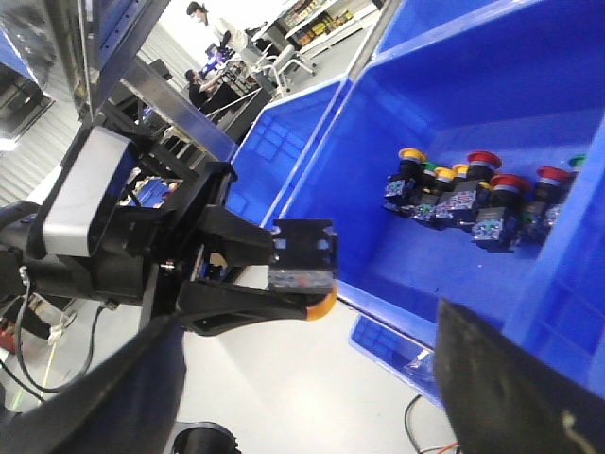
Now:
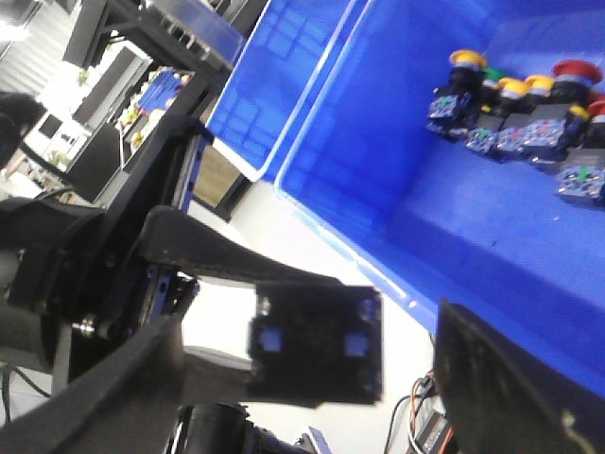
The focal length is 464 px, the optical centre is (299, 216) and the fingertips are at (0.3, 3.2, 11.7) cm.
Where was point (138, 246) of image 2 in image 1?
[196, 227]
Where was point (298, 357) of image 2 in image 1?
[294, 250]
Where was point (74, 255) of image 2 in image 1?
[164, 225]
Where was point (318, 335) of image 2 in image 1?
[304, 241]
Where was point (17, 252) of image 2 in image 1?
[128, 225]
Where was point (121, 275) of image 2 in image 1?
[184, 245]
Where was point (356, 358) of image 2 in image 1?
[323, 250]
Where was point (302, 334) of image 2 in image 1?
[296, 240]
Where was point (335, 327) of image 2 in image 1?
[312, 237]
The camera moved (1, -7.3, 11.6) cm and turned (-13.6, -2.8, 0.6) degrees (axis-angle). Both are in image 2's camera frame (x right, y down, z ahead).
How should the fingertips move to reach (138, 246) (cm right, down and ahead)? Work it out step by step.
Match in image 1: (196, 227)
Lens distortion: small
With the camera's turn undone = (196, 227) rotated by (13.6, 2.8, -0.6) degrees = (217, 117)
Parallax in y = 117 − 246 = -129 px
Pixels from centre = 117 − 216 = -99 px
Depth = (focal length × move down − pixels from centre × move ahead) / parallax = (464 × (-7.3) − (-99) × 11.6) / (-129) = (-3387.2 − (-1148.4)) / (-129) = -2238.8 / (-129) = 17.4 cm
Right of the camera = (x − centre x) × depth / focal length = (138 − 299) × 17.4 / 464 = -6.0 cm
Down from the camera = (y − centre y) × depth / focal length = (246 − 216) × 17.4 / 464 = 1.1 cm
Offset = (right, down, depth) − fingertips = (-6.0, 1.1, 17.4) − (0.3, 3.2, 11.7) = (-6.3, -2.1, 5.7) cm
Would the fingertips close on that exact spot? no
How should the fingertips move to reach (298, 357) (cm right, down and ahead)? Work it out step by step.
Match in image 1: (294, 250)
Lens distortion: small
With the camera's turn undone = (294, 250) rotated by (13.6, 2.8, -0.6) degrees = (317, 139)
Parallax in y = 139 − 357 = -218 px
Pixels from centre = 139 − 216 = -77 px
Depth = (focal length × move down − pixels from centre × move ahead) / parallax = (464 × (-7.3) − (-77) × 11.6) / (-218) = (-3387.2 − (-893.2)) / (-218) = -2494 / (-218) = 11.4 cm
Right of the camera = (x − centre x) × depth / focal length = (298 − 299) × 11.4 / 464 = 0.0 cm
Down from the camera = (y − centre y) × depth / focal length = (357 − 216) × 11.4 / 464 = 3.5 cm
Offset = (right, down, depth) − fingertips = (0.0, 3.5, 11.4) − (0.3, 3.2, 11.7) = (-0.3, 0.3, -0.3) cm
Would the fingertips close on that exact spot? yes
